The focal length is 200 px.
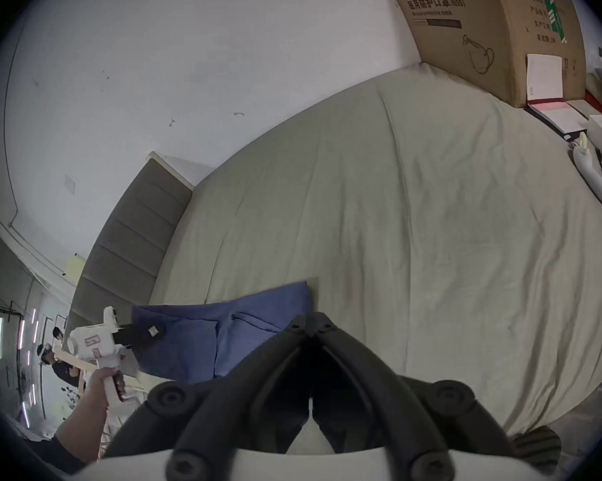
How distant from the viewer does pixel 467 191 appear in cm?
25.0

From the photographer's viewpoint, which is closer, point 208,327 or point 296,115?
point 208,327

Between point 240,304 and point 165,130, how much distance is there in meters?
1.110

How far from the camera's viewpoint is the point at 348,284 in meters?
0.298

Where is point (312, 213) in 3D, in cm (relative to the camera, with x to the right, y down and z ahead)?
(2.5, -5.7, 42.0)

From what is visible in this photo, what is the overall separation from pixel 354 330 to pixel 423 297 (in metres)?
0.103

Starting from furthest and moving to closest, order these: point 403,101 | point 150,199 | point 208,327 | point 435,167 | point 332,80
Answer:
point 150,199 > point 332,80 > point 403,101 > point 208,327 > point 435,167

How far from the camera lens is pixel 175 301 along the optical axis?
1.901 feet

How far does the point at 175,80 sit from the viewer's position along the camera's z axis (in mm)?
653

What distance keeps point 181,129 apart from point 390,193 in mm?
1134

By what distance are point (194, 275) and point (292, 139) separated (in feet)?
1.928

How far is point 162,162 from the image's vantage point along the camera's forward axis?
1.027m

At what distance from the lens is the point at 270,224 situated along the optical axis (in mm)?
483

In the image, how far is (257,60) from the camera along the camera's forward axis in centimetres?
63.9

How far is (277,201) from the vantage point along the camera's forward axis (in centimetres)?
52.1

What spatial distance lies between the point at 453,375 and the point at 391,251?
0.198m

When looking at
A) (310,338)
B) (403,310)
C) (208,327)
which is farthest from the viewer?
(208,327)

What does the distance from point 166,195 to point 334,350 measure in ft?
4.145

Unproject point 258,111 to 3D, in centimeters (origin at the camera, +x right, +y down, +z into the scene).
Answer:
(-21.5, -63.8, 85.2)

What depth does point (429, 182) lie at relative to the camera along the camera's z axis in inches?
11.81

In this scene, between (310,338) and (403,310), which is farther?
(403,310)

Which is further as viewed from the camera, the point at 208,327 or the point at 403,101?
the point at 403,101

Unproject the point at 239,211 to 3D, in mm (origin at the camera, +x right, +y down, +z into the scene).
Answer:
(-193, -88, 610)
